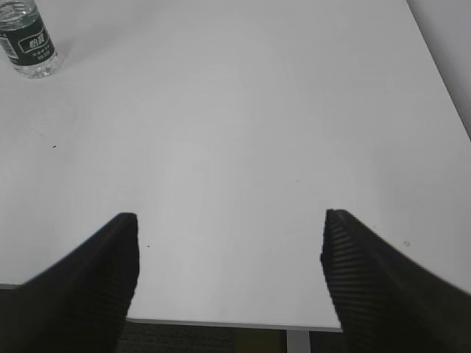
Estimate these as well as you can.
the bottle at column 25, row 40 along-axis offset from fingertips - 36.8 cm.
gripper lateral delta to the bottle at column 25, row 40 - 24.4 cm left.
